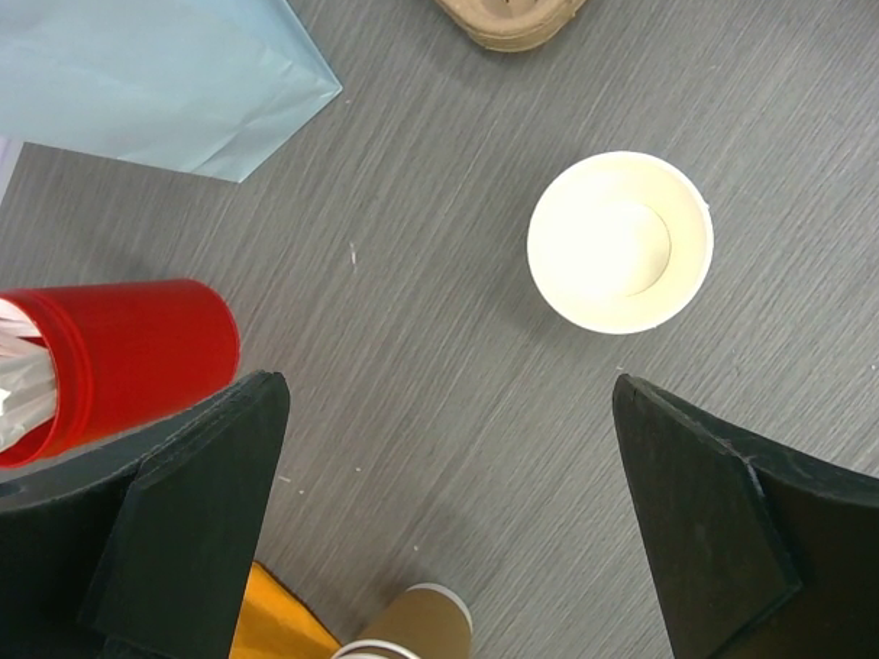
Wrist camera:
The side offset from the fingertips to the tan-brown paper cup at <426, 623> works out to 2cm to the left.
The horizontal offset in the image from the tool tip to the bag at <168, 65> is 15cm to the left.
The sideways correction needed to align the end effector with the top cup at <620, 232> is 11cm to the right.
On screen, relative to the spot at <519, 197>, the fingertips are lower.
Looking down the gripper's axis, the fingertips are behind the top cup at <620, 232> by 19cm.
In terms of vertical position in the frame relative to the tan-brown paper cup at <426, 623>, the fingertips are further up.
